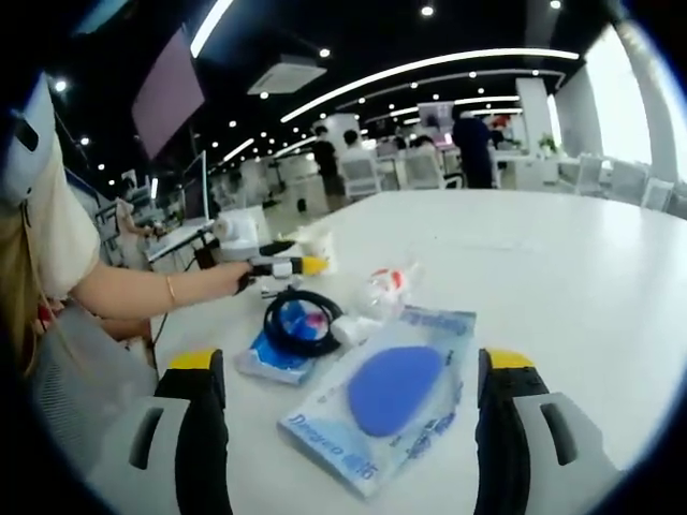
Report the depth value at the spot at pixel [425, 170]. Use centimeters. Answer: 233.9
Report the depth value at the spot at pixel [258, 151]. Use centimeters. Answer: 470.6
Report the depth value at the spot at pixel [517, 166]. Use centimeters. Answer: 211.3
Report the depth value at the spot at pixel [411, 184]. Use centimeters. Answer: 259.2
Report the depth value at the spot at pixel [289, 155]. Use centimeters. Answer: 503.9
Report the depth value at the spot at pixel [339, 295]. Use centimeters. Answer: 37.6
